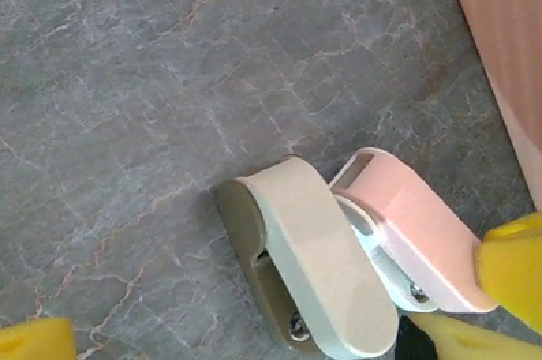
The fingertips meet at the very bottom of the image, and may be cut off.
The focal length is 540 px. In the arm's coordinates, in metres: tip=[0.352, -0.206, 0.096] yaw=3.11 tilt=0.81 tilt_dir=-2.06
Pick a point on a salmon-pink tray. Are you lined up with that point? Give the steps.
Salmon-pink tray: at (508, 49)
Going straight down, the gripper lands at: (128, 317)
Offset right in the picture ≈ 0.155 m
Offset up in the picture ≈ 0.106 m
Picture right, in the arm's axes = (cos(yaw), sin(yaw)) = (cos(3.11), sin(3.11)) = (-1.000, 0.032)
Picture up, in the arm's axes = (-sin(yaw), cos(yaw)) = (-0.032, -1.000)
Move = offset right * picture right + offset up * picture up = 0.155 * (-1.000, 0.032) + 0.106 * (-0.032, -1.000) = (-0.158, -0.101) m
Target = tip + move = (0.352, -0.206) + (-0.158, -0.101) = (0.194, -0.307) m
Length of the move = sqrt((-0.158)^2 + (-0.101)^2) = 0.188 m
Lined up (within 0.02 m)? 0.188 >= 0.02, so no
